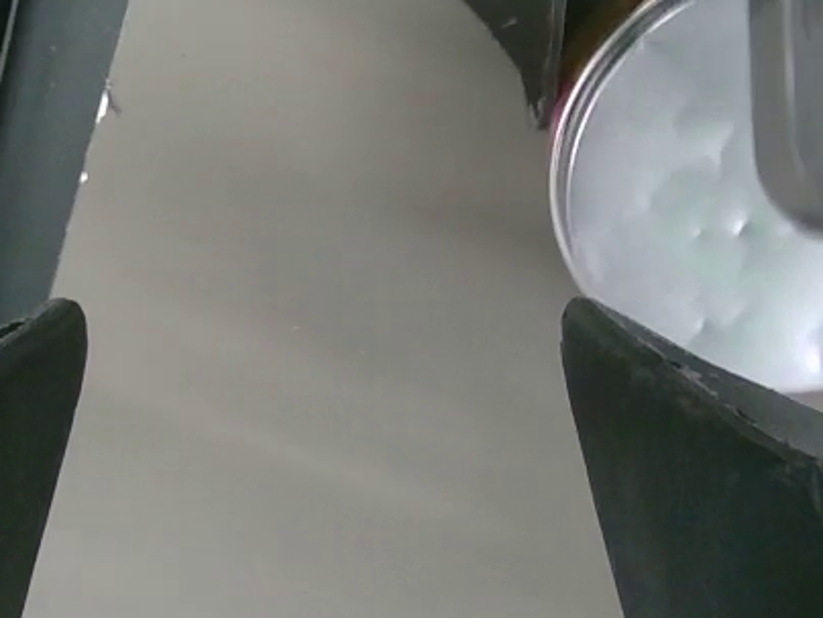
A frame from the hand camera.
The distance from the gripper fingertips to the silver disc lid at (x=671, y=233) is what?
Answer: 0.067 metres
